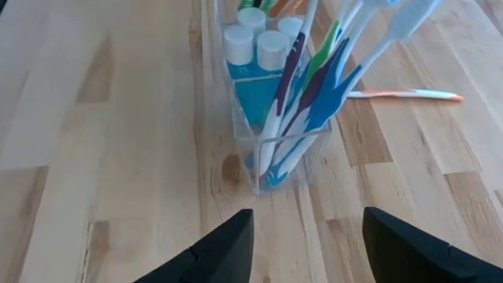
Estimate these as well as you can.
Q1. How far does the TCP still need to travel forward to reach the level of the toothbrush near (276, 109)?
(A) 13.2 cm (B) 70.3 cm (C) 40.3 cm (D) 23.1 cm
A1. (A) 13.2 cm

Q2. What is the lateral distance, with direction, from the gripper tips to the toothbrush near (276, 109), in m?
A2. Left: 0.017 m.

